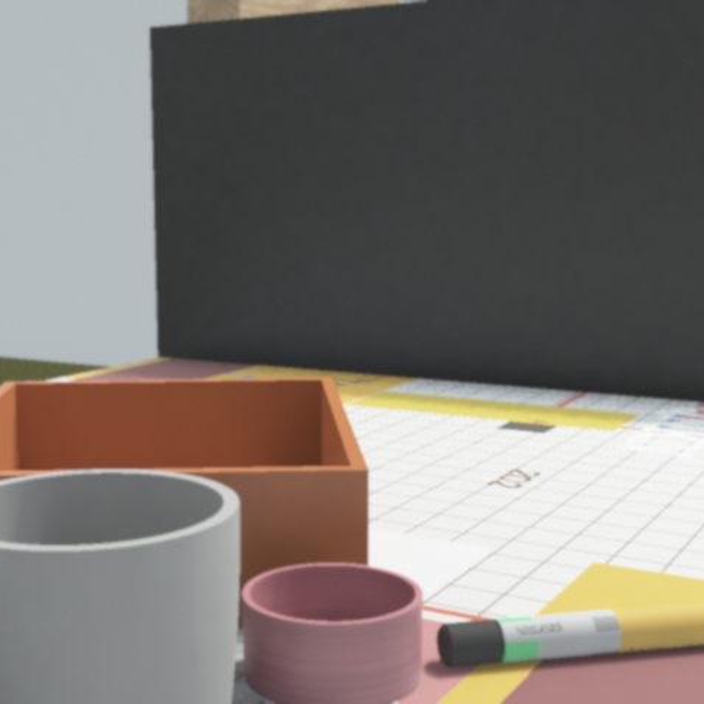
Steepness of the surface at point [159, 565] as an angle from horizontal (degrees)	90°
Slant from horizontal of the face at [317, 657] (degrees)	89°
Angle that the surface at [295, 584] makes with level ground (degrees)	90°
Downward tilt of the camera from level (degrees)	8°
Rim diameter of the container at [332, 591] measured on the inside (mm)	38 mm
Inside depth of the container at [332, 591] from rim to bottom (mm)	15 mm
